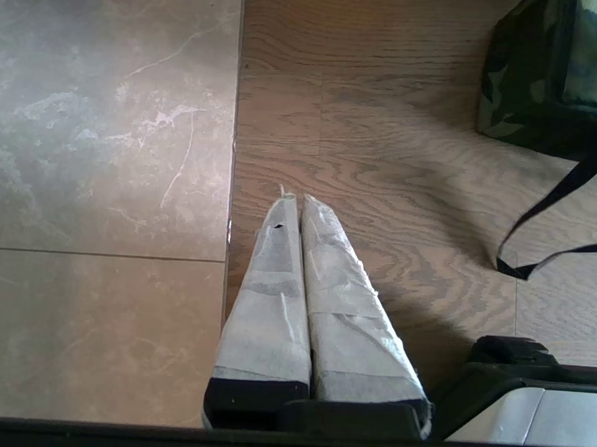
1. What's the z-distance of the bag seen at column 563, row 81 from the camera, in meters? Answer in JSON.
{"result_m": 0.476}
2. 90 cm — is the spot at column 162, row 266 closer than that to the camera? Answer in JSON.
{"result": true}
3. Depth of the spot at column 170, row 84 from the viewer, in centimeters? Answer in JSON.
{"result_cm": 60.0}
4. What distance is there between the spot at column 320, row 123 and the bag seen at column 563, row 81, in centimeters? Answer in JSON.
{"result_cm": 29.9}
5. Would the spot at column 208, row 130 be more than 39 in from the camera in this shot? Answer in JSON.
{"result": false}
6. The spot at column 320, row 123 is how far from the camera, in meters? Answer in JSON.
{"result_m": 0.619}
